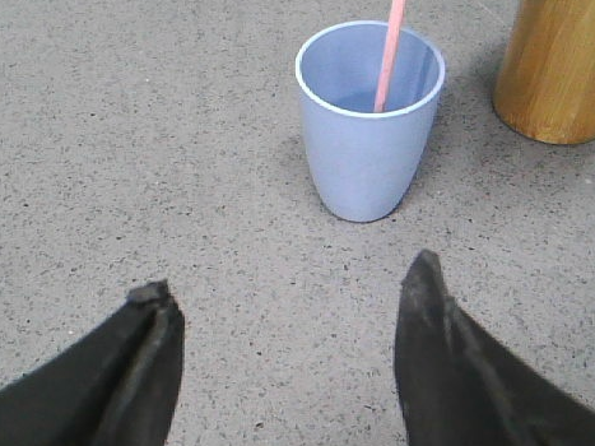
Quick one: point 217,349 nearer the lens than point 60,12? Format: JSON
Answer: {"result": true}
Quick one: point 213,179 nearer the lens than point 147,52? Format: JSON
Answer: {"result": true}
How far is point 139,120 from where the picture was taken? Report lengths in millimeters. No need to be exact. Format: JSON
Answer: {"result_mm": 454}
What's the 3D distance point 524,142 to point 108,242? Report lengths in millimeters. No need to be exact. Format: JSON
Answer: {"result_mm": 284}
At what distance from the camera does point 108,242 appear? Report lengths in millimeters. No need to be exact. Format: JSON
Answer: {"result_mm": 389}
